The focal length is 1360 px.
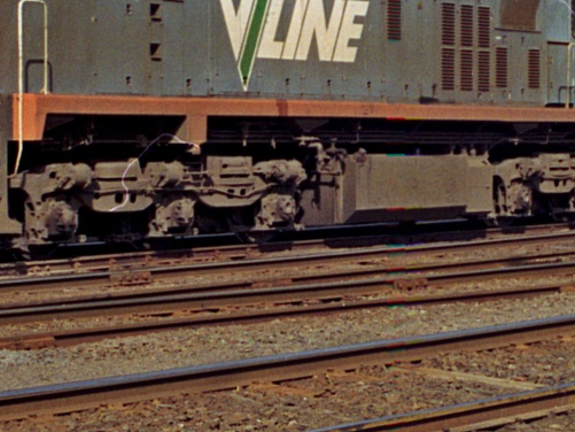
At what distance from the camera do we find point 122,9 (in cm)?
1515

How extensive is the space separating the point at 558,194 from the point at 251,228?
5537 millimetres

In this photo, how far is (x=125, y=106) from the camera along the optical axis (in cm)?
1476

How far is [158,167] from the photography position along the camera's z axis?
1537 centimetres

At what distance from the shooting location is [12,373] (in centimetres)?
941

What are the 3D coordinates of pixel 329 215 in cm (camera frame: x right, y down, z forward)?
(53, -1, 1715)

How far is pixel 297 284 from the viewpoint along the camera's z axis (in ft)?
41.5

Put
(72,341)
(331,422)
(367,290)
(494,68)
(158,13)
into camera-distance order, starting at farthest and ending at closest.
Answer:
(494,68) → (158,13) → (367,290) → (72,341) → (331,422)

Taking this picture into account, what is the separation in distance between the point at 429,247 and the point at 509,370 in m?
7.49

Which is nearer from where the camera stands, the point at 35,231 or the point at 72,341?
the point at 72,341

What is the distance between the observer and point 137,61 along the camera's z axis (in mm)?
15343

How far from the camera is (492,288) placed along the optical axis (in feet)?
42.5

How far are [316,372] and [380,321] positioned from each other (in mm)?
2681

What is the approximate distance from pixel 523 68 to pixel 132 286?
313 inches

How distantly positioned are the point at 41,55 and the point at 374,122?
459cm

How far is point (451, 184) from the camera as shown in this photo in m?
18.0

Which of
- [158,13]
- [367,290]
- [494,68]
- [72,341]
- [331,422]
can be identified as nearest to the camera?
[331,422]

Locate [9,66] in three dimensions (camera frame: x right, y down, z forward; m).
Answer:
(-2.85, -1.55, 14.39)

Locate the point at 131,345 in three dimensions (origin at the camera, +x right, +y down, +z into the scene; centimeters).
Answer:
(-113, 94, 1027)

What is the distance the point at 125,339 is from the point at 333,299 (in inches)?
94.1

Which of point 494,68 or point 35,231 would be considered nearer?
point 35,231

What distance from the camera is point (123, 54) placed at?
1522 centimetres

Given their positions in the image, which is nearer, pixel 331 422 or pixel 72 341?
pixel 331 422
